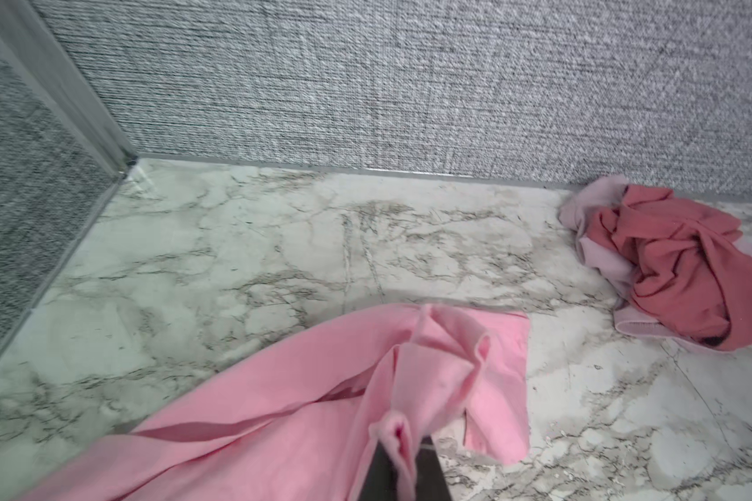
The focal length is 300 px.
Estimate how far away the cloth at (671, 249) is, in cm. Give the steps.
True size ~ 17.4 cm
Edges: (646, 336), (686, 199)
Size in pixels = sqrt((686 - 646)**2 + (336 - 199)**2) = 143 px
Depth = focal length * true size / size in pixels = 300 * 17.4 / 143 = 36.5 cm
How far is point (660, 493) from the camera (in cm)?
29.1
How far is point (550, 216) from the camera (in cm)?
46.6
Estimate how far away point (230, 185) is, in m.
0.450
